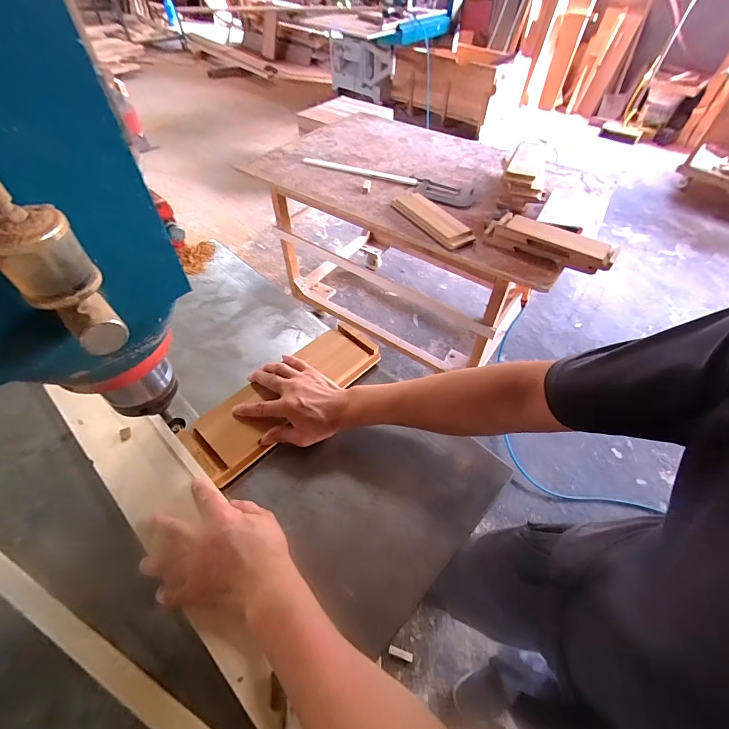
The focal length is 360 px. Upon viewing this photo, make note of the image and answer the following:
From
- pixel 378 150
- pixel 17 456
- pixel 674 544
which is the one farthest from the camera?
pixel 378 150

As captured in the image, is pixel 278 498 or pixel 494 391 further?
pixel 278 498

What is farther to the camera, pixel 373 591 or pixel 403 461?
pixel 403 461

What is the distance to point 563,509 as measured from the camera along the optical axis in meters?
1.36

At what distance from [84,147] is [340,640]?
40.9 cm

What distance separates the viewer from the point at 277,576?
35.2 cm

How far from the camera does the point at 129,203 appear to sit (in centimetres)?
26.5

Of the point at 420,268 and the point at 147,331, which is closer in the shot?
the point at 147,331

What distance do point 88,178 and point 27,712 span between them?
481 mm

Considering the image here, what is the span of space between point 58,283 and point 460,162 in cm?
154.5

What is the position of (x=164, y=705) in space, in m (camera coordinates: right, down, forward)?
(-0.191, 0.326, 0.353)

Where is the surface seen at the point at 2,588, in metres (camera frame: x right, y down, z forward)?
(-0.395, 0.245, 0.404)

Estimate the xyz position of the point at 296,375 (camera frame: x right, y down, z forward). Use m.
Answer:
(-0.099, 0.017, 0.531)

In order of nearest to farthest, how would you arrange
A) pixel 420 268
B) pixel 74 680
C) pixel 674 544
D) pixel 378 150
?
pixel 674 544, pixel 74 680, pixel 378 150, pixel 420 268

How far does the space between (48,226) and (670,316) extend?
107.65 inches

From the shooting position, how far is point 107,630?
0.38 metres

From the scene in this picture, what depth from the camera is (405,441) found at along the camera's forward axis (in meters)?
0.54

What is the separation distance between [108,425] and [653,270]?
289.5cm

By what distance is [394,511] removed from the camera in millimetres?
476

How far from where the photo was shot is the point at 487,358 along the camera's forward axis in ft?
5.65

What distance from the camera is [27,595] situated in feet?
1.30

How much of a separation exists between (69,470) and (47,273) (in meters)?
0.38

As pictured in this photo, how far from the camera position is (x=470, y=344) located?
75.53 inches
